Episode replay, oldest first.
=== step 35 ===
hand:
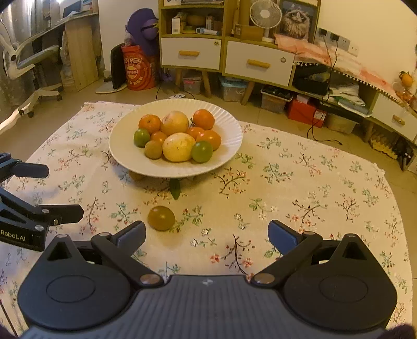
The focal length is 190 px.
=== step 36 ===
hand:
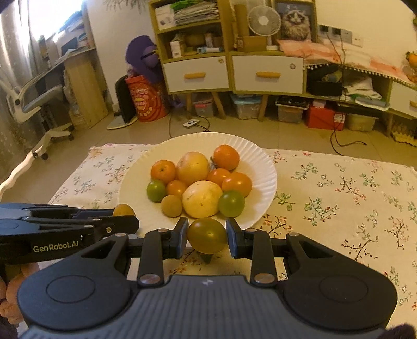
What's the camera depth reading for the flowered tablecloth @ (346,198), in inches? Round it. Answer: 9
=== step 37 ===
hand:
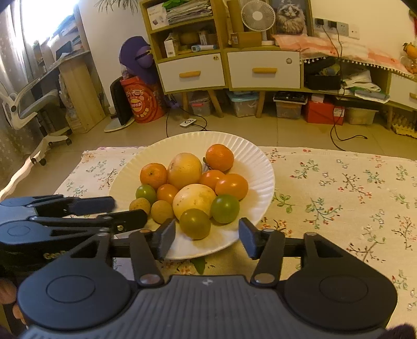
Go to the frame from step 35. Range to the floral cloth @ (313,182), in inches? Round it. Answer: 11
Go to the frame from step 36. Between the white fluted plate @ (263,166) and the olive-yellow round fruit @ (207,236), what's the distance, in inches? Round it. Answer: 6
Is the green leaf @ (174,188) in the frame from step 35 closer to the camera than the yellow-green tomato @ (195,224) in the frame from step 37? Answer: no
